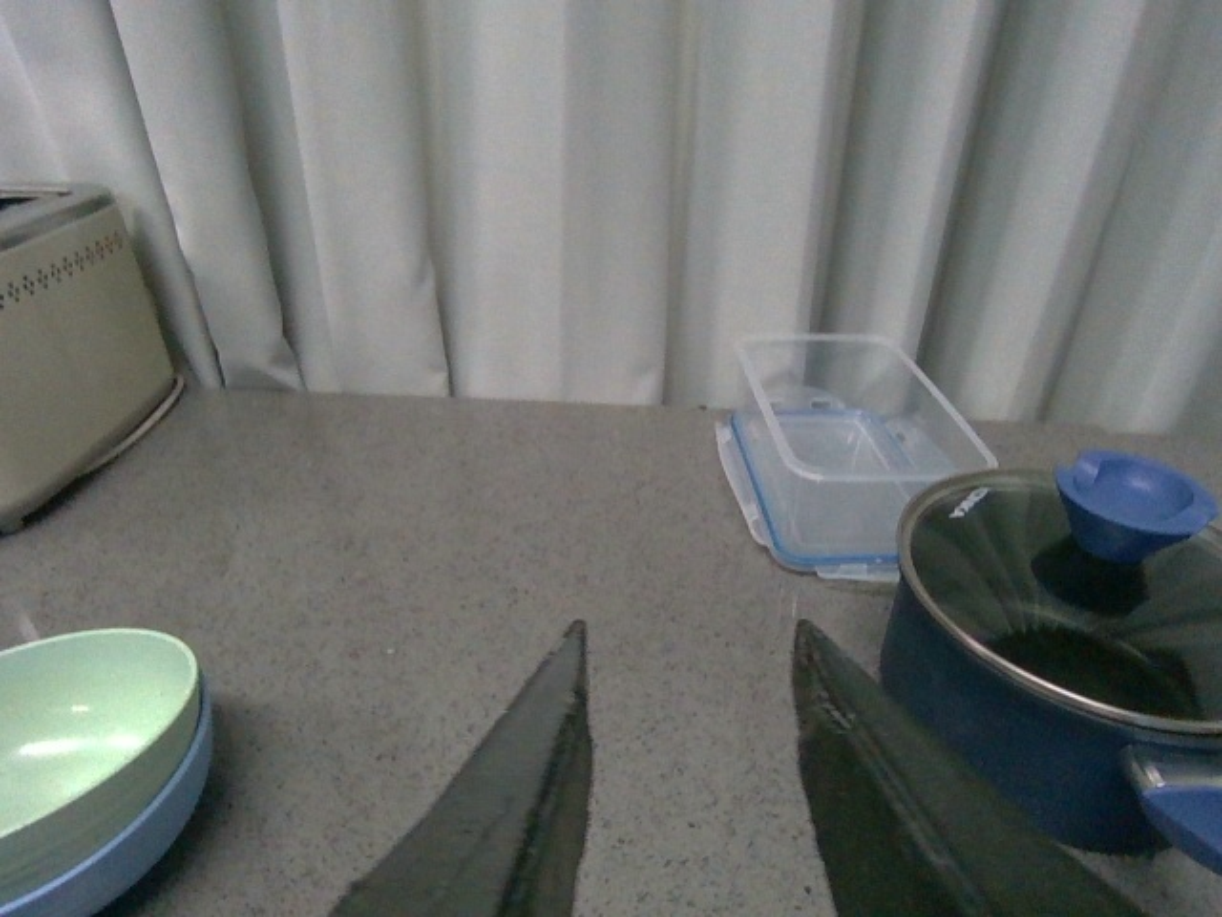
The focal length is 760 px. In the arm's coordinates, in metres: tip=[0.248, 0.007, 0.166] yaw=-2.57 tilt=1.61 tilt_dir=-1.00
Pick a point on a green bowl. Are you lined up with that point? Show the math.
Green bowl: at (100, 705)
Where the gripper would land, going straight down: below the picture
Gap right in the picture ≈ -0.254 m
Gap up in the picture ≈ 0.185 m
Picture right, in the arm's axes = (cos(yaw), sin(yaw)) = (cos(-2.57), sin(-2.57)) = (-0.841, -0.541)
Picture up, in the arm's axes = (-sin(yaw), cos(yaw)) = (0.541, -0.841)
Move = gap right × picture right + gap up × picture up = -0.254 × (-0.841, -0.541) + 0.185 × (0.541, -0.841) = (0.314, -0.018) m
Target = tip + move = (0.248, 0.007) + (0.314, -0.018) = (0.562, -0.011) m
Distance to move = √(0.314² + (-0.018)²) = 0.315 m
Lined up (within 0.02 m)? 0.315 ≥ 0.02, so no
